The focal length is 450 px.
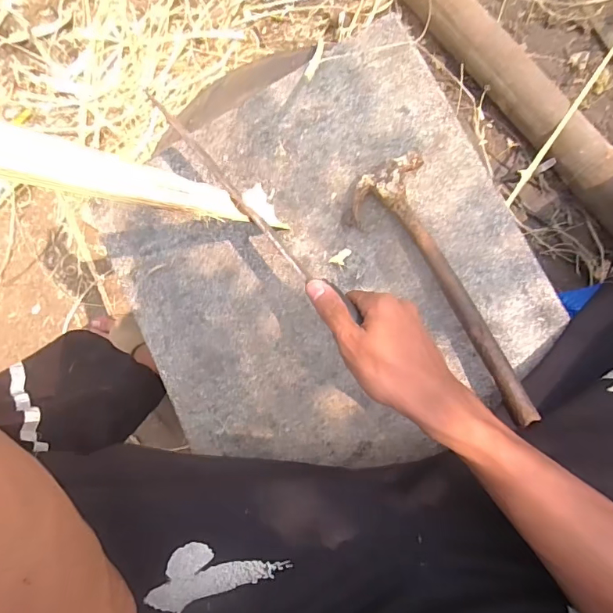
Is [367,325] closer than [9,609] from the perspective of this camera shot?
No

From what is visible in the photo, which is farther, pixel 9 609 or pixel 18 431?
pixel 18 431

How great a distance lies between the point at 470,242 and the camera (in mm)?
493

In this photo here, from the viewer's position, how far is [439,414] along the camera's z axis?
0.33 m

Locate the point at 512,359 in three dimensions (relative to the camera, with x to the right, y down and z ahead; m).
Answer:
(0.219, 0.056, 0.477)

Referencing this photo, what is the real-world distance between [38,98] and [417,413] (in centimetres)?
99.9

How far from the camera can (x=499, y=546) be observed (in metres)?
0.36

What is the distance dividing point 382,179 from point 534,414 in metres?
0.28

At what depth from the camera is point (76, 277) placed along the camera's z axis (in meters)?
0.88

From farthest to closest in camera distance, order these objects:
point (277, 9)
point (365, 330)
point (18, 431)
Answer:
point (277, 9) > point (18, 431) > point (365, 330)

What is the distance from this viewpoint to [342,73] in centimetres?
53.2

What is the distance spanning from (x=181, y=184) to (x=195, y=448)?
0.33 meters

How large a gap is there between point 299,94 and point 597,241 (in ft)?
1.69

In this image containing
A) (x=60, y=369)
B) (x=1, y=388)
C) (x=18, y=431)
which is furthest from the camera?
(x=60, y=369)

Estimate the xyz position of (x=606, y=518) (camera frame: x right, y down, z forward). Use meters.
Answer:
(0.196, 0.139, 0.291)

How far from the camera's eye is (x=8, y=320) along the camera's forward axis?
0.90 meters

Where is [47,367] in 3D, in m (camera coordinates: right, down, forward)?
(-0.333, 0.078, 0.570)

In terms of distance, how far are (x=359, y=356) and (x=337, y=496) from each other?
5.34 inches

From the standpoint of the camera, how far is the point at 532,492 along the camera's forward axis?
0.30 m

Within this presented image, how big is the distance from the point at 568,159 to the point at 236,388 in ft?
1.97

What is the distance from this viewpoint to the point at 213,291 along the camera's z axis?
1.790 ft

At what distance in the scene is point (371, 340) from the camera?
1.136ft

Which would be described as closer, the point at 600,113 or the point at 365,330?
the point at 365,330
